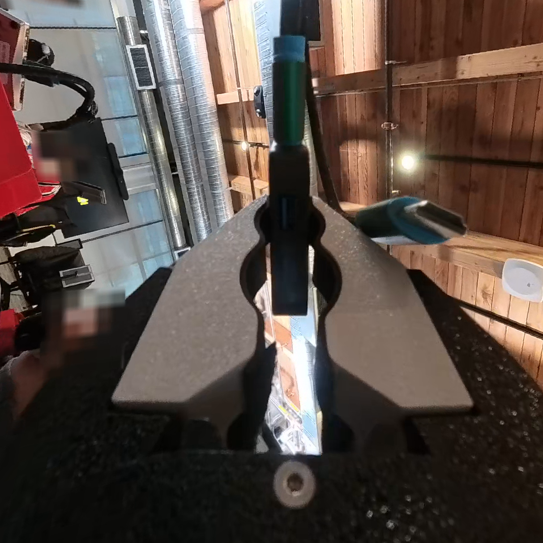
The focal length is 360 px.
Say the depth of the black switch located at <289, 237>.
0.4ft
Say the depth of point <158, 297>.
0.3ft
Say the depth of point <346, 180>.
12.3ft
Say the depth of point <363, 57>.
9.7ft
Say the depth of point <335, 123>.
11.6ft
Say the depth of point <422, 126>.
9.0ft
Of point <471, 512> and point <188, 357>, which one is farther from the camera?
Point <188, 357>
